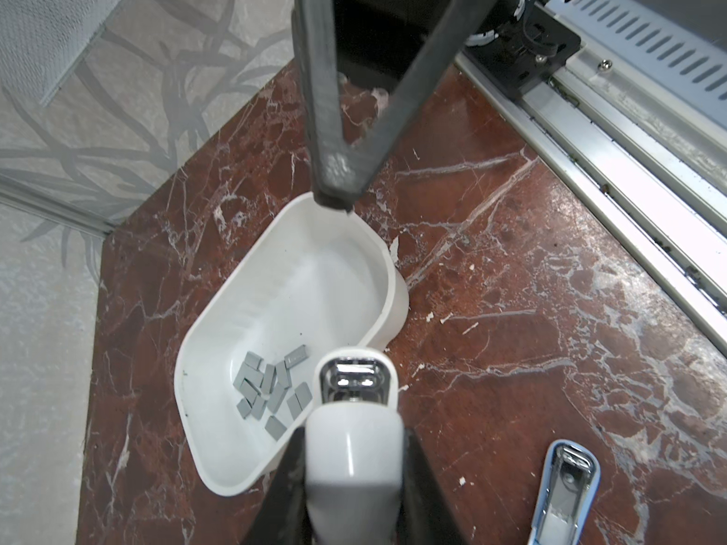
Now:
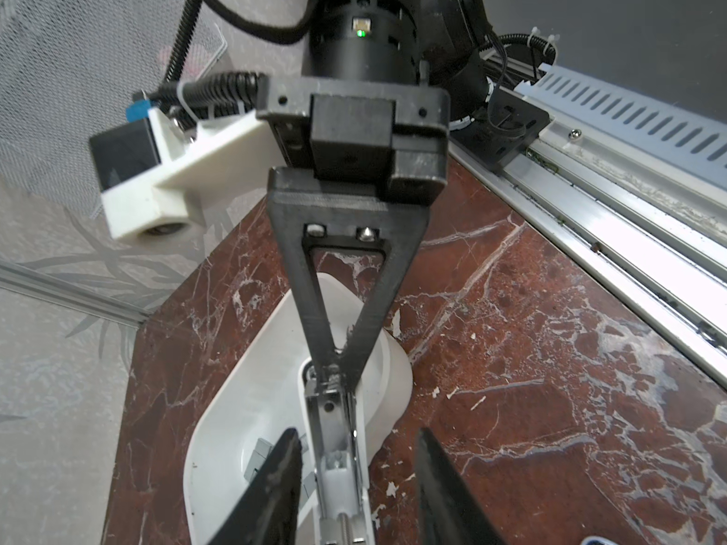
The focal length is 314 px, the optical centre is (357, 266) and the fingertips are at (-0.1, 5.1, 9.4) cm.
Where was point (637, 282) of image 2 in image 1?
[638, 226]
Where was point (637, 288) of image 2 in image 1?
[636, 231]
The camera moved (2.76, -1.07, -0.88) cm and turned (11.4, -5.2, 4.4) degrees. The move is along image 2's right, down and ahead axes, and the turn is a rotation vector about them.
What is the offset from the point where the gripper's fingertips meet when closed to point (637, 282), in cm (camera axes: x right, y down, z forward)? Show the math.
In image 1: (638, 226)
Lens distortion: small
With the camera's turn undone = (638, 226) rotated by (-11.4, 5.2, -4.4) degrees = (688, 264)
Parallax in x = 688 - 637 = 51 px
Pixels from centre = 688 - 357 = 331 px
Depth = (focal length × move right - pixels from centre × move ahead) / parallax = (314 × 2.76 - 331 × (-0.88)) / 51 = (866.64 - (-291.28)) / 51 = 1157.92 / 51 = 22.7 cm
Right of the camera = (x - centre x) × depth / focal length = (637 - 357) × 22.7 / 314 = 20.2 cm
Down from the camera = (y - centre y) × depth / focal length = (282 - 266) × 22.7 / 314 = 1.2 cm
From the fingertips = (right, down, depth) - fingertips = (20.2, 1.2, 22.7) - (-0.1, 5.1, 9.4) = (20.3, -3.9, 13.3) cm
Between the fingers? no
